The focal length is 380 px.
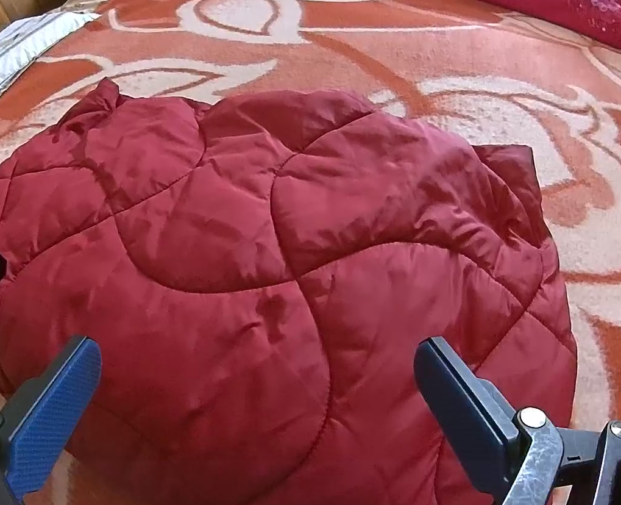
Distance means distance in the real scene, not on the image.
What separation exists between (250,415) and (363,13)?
742mm

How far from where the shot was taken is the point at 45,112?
1.584 feet

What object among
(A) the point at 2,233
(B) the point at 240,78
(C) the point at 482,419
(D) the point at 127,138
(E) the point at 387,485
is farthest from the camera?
(B) the point at 240,78

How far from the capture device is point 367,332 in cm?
17.7

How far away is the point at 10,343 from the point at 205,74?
473 mm

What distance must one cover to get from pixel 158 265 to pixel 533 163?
0.957ft

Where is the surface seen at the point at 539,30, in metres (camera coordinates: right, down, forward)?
(0.567, -0.498, 0.649)

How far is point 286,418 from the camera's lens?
15.5cm

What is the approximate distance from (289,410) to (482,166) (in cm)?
22.1

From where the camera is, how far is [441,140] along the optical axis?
25.7cm

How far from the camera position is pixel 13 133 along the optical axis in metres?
0.46

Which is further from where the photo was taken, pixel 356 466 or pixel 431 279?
pixel 431 279

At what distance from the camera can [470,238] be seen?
0.724ft

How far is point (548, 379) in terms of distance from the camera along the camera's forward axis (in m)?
0.17

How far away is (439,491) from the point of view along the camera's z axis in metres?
0.14

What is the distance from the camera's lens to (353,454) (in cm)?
14.8

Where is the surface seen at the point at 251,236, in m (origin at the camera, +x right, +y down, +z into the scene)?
(-0.032, -0.009, 0.204)

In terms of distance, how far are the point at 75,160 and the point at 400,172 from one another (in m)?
0.26

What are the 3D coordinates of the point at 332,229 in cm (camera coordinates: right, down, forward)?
(1.2, -1.3, 20.9)

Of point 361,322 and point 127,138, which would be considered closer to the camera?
point 361,322

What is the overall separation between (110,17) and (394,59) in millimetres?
731

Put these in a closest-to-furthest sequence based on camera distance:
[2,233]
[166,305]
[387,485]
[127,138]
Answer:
1. [387,485]
2. [166,305]
3. [2,233]
4. [127,138]

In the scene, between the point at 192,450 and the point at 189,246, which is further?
the point at 189,246
